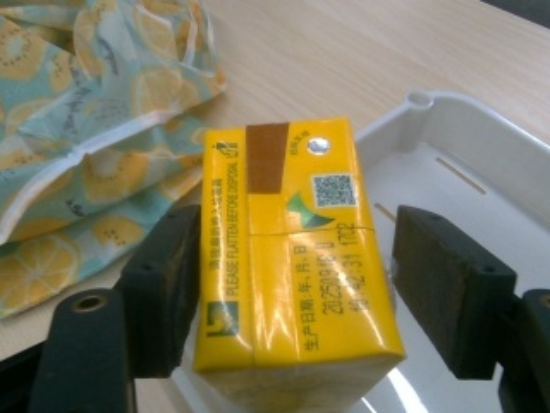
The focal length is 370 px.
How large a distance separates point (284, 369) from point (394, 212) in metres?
0.163

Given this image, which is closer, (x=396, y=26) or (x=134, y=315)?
(x=134, y=315)

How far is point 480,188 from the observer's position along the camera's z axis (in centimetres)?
22.5

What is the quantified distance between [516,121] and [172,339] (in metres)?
0.280

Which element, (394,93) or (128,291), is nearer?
(128,291)

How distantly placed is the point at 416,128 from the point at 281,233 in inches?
6.81

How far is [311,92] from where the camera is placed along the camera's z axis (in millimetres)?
277

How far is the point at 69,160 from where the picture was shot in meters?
0.171

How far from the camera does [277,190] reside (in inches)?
3.53

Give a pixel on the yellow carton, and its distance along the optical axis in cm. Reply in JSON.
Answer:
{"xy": [291, 258], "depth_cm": 8.1}

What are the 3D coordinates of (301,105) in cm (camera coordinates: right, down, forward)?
(1.9, -7.2, 26.9)

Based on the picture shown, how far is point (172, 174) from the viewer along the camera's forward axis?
199 millimetres

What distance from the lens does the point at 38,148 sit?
0.181 meters

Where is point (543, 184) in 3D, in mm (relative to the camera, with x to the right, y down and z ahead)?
(143, -11, 201)

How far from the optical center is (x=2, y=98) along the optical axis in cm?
22.9

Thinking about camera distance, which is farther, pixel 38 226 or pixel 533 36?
pixel 533 36

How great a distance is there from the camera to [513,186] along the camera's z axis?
0.216 meters

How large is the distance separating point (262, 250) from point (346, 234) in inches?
0.74
